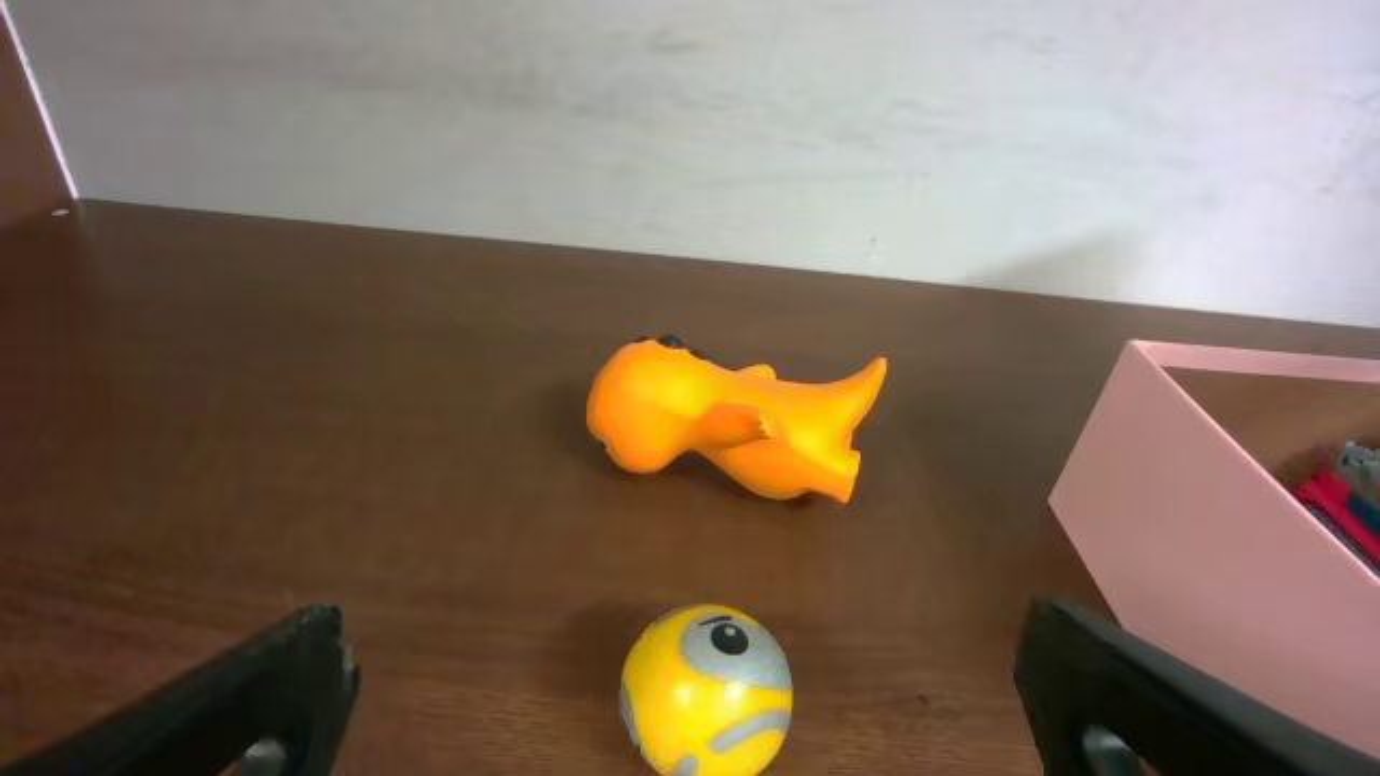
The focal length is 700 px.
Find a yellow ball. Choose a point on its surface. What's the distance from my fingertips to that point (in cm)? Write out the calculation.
Where the fingertips would meet: at (686, 637), depth ≈ 9.5 cm
Yellow ball: at (706, 671), depth ≈ 22.0 cm
Forward = object depth - fingertip depth = 22.0 - 9.5 = 12.5 cm
Right of the fingertips ≈ 0.5 cm
Down from the fingertips ≈ 5.5 cm
Straight-line distance = √(forward² + right² + down²) = √(12.5² + 0.5² + 5.5²) = 13.7 cm
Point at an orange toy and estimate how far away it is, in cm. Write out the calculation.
Pixel: (768, 427)
Edges: (590, 402), (853, 431)
Size in pixels = √((853 - 590)² + (431 - 402)²) = 265 px
Physical size ≈ 12.8 cm
Depth = focal length · physical size / size in pixels = 700 · 12.8 / 265 = 33.8 cm
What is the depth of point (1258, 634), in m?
0.237
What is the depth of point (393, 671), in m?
0.262
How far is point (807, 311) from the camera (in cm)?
55.1
